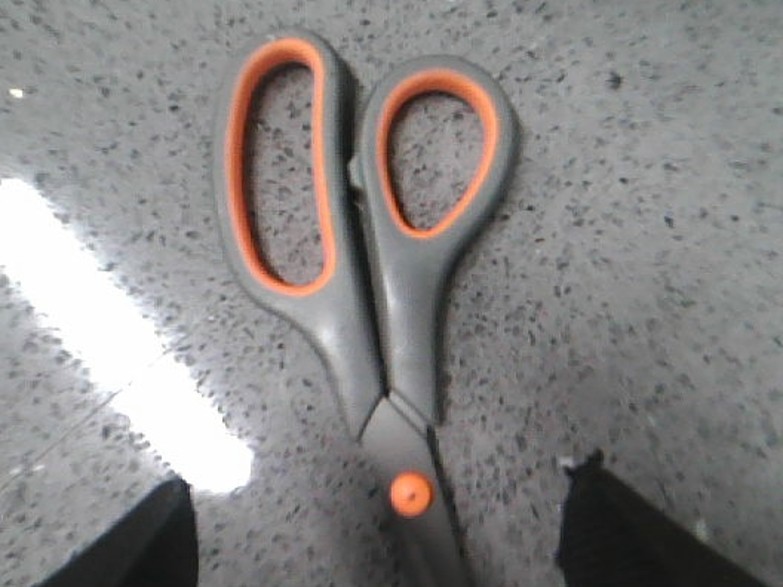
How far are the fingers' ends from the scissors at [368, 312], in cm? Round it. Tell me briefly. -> Right now, the scissors at [368, 312] is 7 cm from the gripper tips.
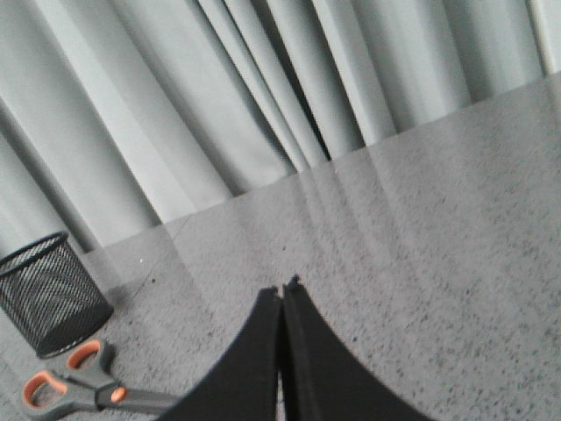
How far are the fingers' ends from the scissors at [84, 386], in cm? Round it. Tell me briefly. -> Right now, the scissors at [84, 386] is 29 cm from the gripper tips.
